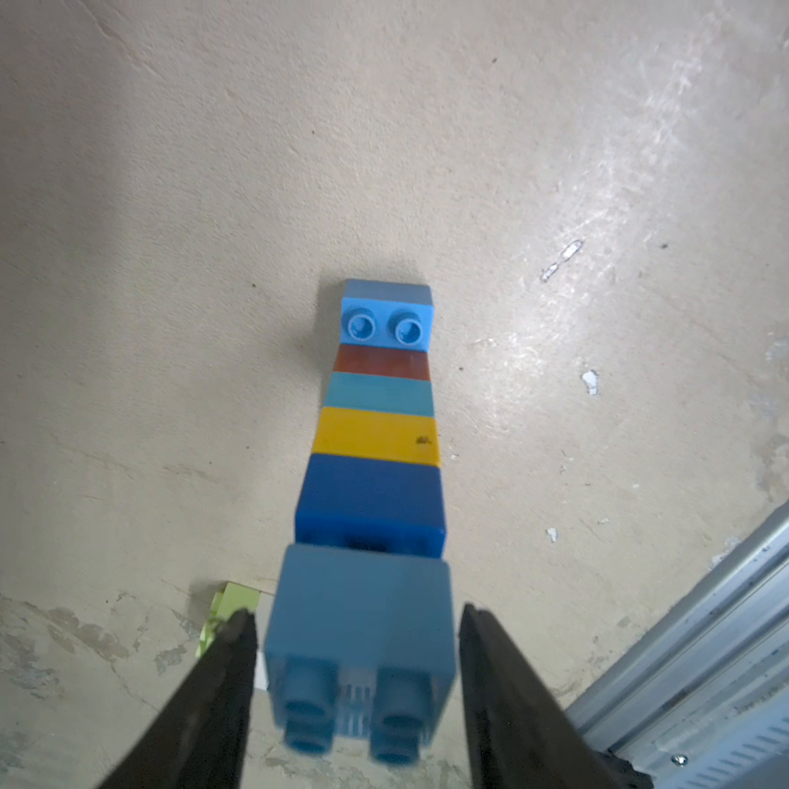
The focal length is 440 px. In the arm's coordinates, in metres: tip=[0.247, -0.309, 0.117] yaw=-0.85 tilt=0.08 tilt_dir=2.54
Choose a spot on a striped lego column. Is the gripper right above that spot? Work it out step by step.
Striped lego column: at (373, 438)
Spot straight below the gripper: (366, 632)
Gap right in the image ≈ -0.001 m
Gap up in the image ≈ 0.026 m
Image right, in the arm's axes = (cos(yaw), sin(yaw)) = (cos(-0.85), sin(-0.85)) = (0.660, -0.751)
Image up, in the arm's axes = (-sin(yaw), cos(yaw)) = (0.751, 0.660)
Move = gap right * image right + gap up * image up = -0.001 * (0.660, -0.751) + 0.026 * (0.751, 0.660) = (0.019, 0.018) m
New position = tip + move = (0.247, -0.309) + (0.019, 0.018) = (0.266, -0.291) m
Length of the move = sqrt(0.019^2 + 0.018^2) = 0.026 m
Lined up (within 0.02 m)? 0.026 >= 0.02, so no
